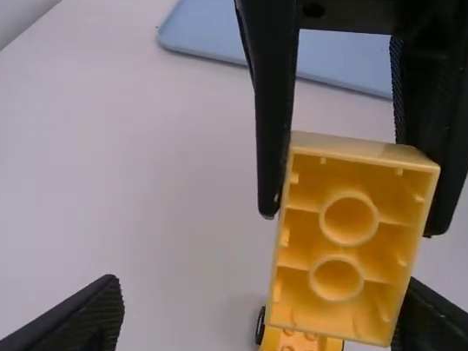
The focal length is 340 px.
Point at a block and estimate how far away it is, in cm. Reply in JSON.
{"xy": [357, 199], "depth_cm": 7.7}
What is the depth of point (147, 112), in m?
0.395
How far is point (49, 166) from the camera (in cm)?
32.9
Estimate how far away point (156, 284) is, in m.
0.273
